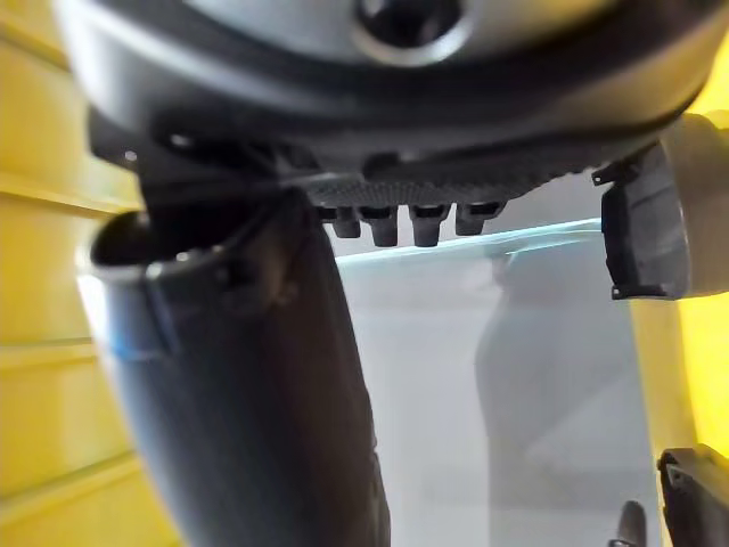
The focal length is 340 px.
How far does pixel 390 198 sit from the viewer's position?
0.263 feet

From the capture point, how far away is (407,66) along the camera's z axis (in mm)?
76

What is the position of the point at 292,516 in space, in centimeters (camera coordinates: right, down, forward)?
(-1.4, 4.2, 6.1)

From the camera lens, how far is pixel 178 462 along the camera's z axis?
0.175ft

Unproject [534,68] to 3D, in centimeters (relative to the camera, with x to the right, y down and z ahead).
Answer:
(3.0, -3.9, 6.4)

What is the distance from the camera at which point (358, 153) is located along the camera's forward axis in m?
0.070

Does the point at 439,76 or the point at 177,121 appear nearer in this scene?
the point at 177,121

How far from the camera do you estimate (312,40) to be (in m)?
0.079

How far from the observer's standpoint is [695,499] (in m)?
0.114

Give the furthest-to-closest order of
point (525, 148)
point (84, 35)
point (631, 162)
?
point (631, 162) > point (525, 148) > point (84, 35)

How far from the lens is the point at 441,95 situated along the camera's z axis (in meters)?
0.077

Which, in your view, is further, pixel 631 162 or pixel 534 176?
pixel 631 162

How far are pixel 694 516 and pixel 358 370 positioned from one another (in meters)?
0.136

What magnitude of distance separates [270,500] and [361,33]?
0.093 metres

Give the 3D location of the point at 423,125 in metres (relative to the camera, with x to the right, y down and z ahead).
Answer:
(0.011, -0.032, 0.073)

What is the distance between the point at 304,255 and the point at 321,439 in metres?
0.033

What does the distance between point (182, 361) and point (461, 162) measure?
6.2 centimetres

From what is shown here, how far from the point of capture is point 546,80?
2.52 inches

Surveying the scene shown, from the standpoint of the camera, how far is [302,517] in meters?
0.063

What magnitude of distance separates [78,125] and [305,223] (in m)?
0.153

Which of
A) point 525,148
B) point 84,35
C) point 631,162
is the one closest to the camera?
point 84,35
